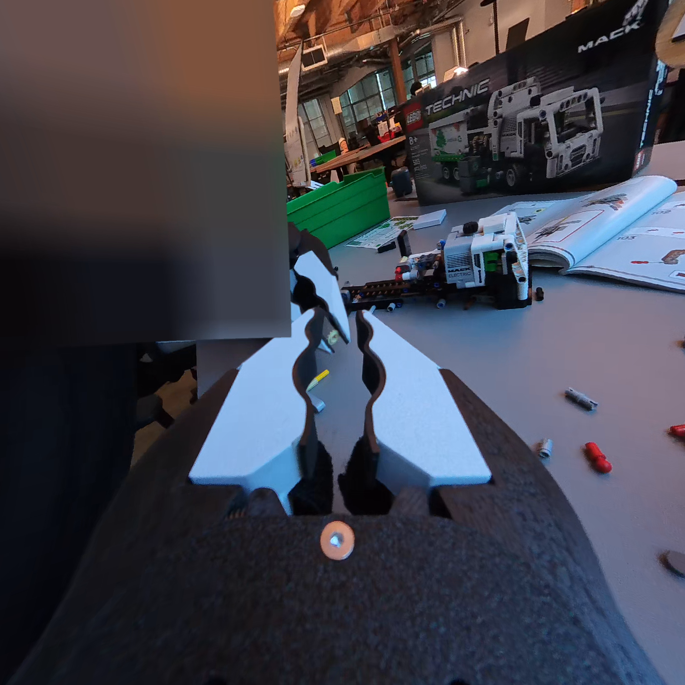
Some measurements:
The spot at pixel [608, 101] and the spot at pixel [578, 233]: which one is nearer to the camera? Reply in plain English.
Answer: The spot at pixel [578, 233], by the look of it.
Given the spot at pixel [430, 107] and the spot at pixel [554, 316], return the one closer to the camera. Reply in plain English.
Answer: Looks like the spot at pixel [554, 316].
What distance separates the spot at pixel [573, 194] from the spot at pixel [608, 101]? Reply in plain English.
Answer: approx 10.2 cm
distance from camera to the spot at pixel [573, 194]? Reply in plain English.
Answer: I'd estimate 41.0 cm.
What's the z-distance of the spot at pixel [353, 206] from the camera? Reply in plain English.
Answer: 61.1 cm, roughly.
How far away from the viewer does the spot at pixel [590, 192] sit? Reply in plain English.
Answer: About 39.5 cm from the camera.
